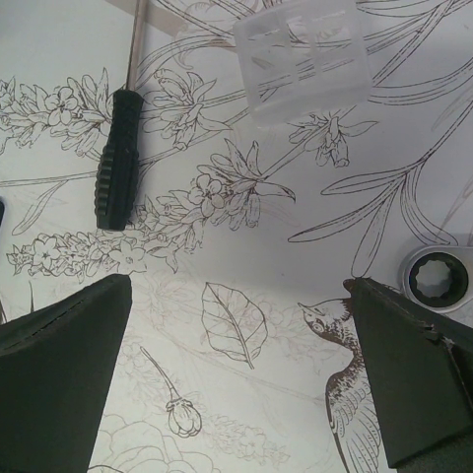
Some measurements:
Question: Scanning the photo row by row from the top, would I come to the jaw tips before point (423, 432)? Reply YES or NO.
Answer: YES

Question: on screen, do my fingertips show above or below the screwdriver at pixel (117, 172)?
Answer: below

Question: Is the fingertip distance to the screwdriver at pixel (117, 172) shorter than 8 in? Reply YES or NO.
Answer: YES

